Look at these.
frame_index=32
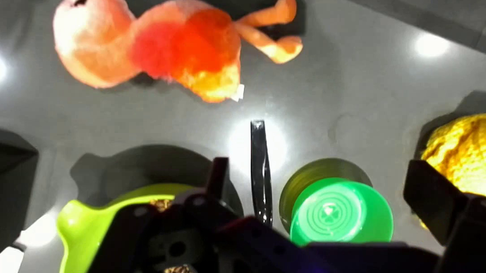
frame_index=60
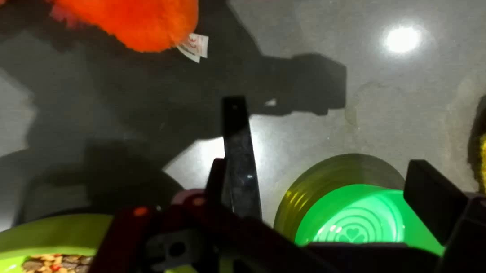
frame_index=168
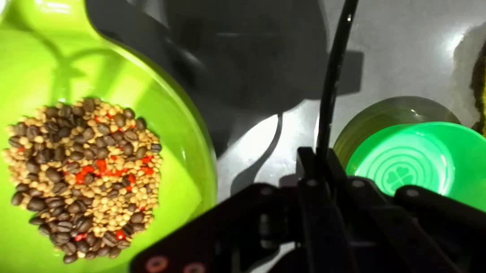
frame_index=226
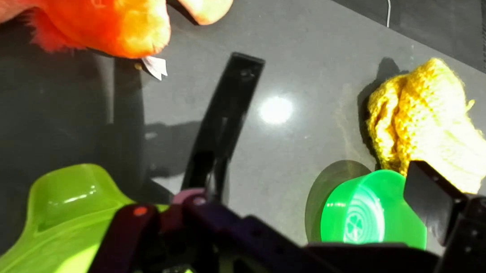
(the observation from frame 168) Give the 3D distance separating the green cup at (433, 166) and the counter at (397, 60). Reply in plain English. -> 3.8 inches
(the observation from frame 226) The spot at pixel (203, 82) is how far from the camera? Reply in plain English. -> It's 11.5 inches away.
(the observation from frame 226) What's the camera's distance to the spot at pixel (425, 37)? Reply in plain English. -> Depth: 80.8 inches.
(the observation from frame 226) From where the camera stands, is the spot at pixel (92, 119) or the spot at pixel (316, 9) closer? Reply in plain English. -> Should be the spot at pixel (92, 119).
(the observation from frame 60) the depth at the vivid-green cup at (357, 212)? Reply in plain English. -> Approximately 10.4 inches.
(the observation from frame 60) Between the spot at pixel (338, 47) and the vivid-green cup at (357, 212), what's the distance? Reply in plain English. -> Approximately 5.2 inches.
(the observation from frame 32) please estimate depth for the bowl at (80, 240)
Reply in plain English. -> The depth is 12.8 inches.
